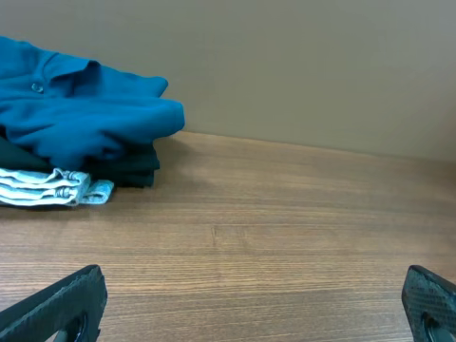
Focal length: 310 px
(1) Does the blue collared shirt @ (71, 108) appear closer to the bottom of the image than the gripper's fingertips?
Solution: No.
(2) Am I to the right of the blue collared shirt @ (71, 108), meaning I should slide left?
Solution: yes
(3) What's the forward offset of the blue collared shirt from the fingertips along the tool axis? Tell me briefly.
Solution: Looks like 28.2 cm.
